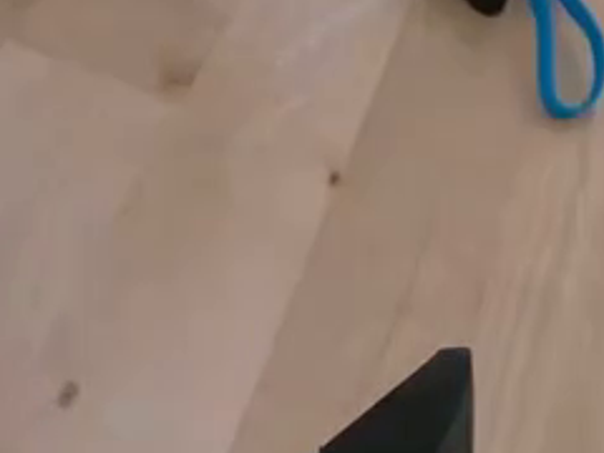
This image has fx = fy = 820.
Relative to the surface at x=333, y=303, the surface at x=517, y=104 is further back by 3.6 cm.
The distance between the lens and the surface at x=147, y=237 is 21.3 cm.
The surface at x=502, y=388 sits 20.2 cm from the camera.
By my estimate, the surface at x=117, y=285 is 20.7 cm from the camera.
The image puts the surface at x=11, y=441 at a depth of 18.9 cm.
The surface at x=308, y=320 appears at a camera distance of 20.7 cm.
